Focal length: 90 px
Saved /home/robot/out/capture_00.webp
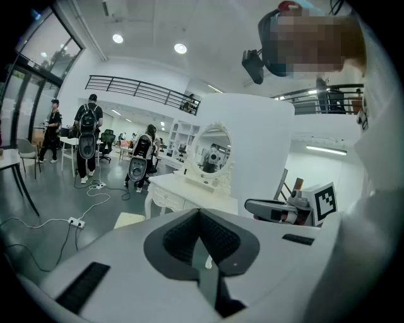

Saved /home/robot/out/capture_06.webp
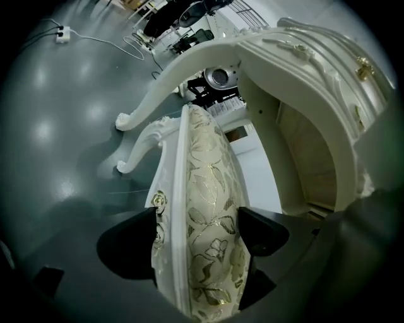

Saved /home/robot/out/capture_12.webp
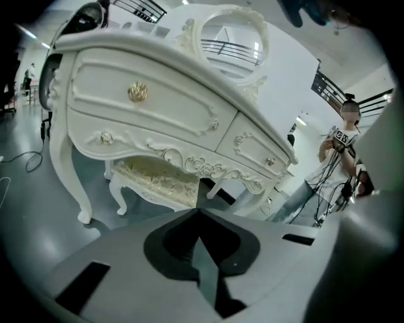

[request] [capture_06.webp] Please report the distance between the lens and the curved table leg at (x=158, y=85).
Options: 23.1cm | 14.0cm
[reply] 23.1cm
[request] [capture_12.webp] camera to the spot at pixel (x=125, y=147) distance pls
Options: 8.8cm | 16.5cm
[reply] 16.5cm
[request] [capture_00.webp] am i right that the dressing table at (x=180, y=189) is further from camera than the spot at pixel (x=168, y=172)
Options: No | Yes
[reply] No
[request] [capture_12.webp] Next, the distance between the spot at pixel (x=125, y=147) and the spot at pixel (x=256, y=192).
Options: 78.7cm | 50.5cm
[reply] 50.5cm
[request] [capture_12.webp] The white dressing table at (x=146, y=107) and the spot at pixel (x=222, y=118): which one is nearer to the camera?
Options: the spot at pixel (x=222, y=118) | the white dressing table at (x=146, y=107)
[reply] the white dressing table at (x=146, y=107)
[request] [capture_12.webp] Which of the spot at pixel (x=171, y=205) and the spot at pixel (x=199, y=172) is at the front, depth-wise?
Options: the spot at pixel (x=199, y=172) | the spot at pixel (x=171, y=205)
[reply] the spot at pixel (x=199, y=172)
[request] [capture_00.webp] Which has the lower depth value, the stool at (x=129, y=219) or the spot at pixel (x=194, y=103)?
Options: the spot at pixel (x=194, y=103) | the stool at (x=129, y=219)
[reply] the stool at (x=129, y=219)
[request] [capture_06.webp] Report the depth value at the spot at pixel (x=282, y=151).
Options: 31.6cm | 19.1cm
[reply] 31.6cm
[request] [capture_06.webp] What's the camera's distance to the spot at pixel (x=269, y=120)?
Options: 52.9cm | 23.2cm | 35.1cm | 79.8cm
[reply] 35.1cm
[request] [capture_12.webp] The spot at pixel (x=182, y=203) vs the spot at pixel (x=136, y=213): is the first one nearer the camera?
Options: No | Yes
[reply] Yes
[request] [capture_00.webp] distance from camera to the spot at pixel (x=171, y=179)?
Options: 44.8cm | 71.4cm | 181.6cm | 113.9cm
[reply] 113.9cm
